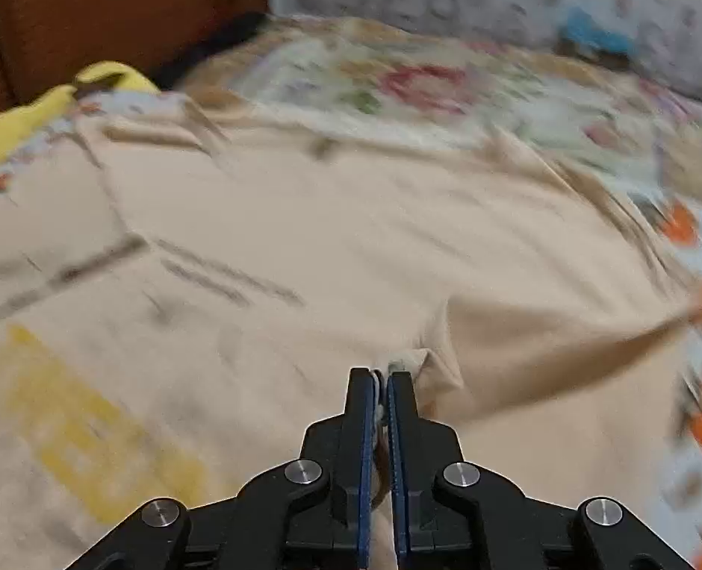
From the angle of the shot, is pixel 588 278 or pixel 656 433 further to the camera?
pixel 588 278

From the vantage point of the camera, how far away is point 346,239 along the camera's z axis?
0.246 meters

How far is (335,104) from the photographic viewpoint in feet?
3.128

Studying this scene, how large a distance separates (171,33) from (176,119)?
942 mm

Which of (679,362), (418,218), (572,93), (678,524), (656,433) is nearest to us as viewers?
(678,524)

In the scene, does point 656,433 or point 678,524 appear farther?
point 656,433

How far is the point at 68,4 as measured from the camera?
728 millimetres

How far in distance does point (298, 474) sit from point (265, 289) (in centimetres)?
15.6

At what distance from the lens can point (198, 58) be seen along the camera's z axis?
1055 mm

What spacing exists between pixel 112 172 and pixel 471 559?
0.353 m

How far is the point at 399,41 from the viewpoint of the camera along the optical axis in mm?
1213

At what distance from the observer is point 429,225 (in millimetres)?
248

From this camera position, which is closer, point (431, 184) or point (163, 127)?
point (431, 184)

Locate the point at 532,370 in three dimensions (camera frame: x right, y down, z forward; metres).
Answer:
(0.072, 0.035, 0.171)

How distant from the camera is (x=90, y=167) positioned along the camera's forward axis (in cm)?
33.0

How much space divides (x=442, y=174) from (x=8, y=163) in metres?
0.429

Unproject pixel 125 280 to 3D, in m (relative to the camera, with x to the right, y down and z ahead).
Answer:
(-0.127, -0.001, 0.238)

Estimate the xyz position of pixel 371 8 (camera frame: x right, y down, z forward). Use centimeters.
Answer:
(8.2, -128.6, 187.2)

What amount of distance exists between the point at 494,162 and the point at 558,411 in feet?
0.556

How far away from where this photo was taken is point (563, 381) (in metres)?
0.173

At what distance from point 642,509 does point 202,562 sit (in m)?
0.158

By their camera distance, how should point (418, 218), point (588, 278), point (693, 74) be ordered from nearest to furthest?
point (588, 278) < point (418, 218) < point (693, 74)

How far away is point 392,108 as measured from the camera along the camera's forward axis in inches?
36.51
